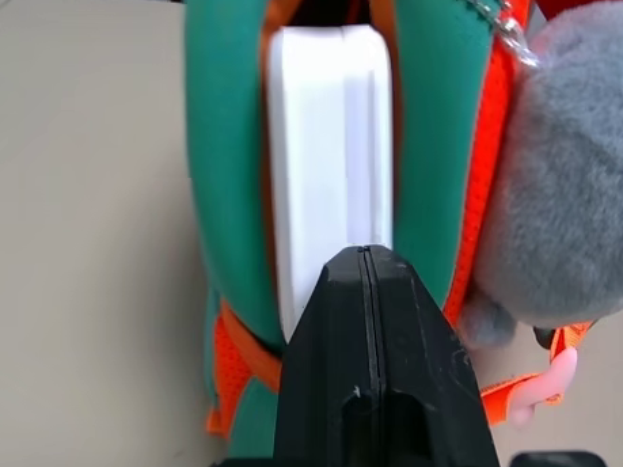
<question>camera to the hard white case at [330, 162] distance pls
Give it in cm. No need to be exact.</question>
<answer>13</answer>
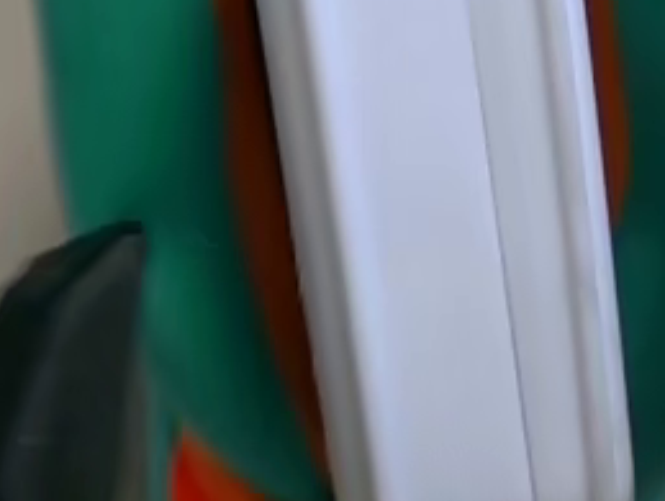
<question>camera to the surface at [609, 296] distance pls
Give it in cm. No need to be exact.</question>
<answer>11</answer>
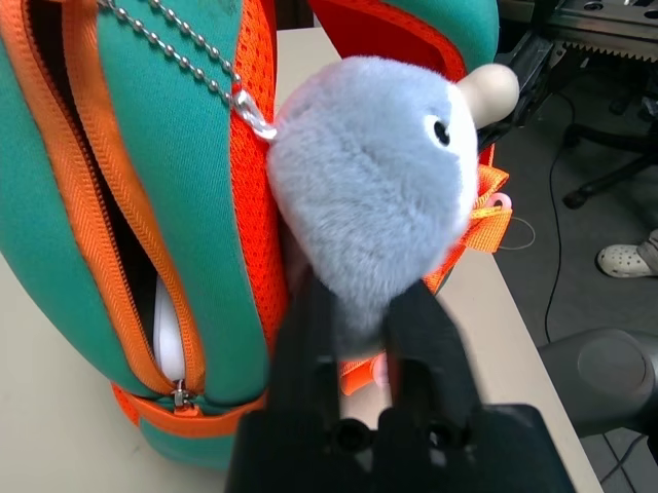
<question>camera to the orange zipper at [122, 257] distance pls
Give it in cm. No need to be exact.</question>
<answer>12</answer>
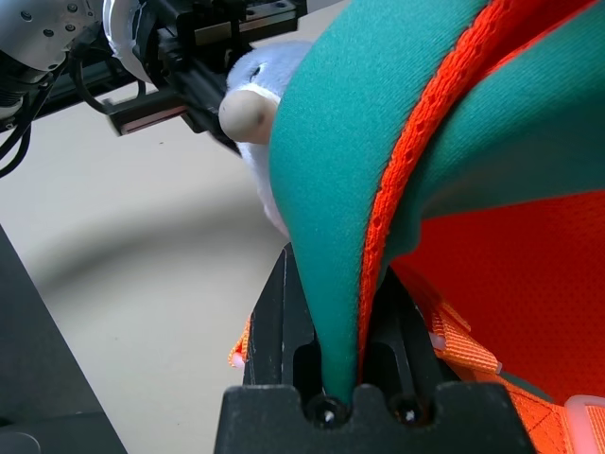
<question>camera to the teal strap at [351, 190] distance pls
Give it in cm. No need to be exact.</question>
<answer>7</answer>
